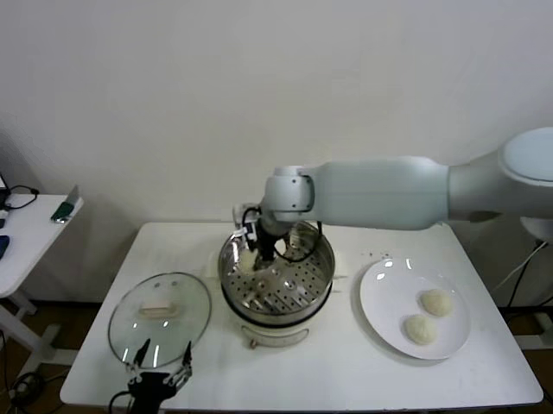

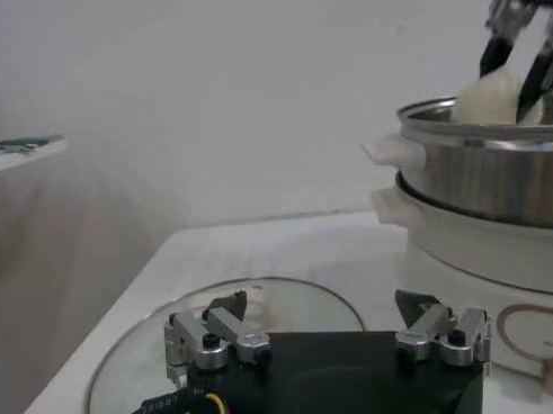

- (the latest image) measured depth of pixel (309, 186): 0.725 m
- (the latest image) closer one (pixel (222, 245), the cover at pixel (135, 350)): The cover at pixel (135, 350)
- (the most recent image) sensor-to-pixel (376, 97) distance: 0.657 m
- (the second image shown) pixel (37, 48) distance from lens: 0.674 m
